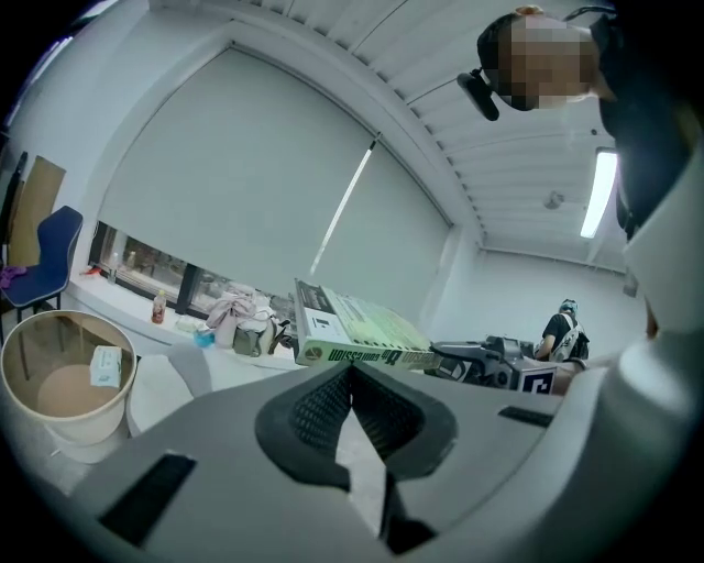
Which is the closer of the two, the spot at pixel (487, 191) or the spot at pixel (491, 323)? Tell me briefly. The spot at pixel (487, 191) is closer to the camera.
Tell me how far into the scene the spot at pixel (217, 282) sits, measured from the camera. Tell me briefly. Looks like 4.0 ft.
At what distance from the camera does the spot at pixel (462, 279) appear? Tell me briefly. It's 8.5 ft away.
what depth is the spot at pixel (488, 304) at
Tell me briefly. Roughly 8.2 ft.
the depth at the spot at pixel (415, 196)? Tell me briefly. Close to 6.0 ft.
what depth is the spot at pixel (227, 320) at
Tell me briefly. Approximately 2.8 ft.
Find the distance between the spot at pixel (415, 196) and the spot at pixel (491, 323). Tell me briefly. ~8.2 ft
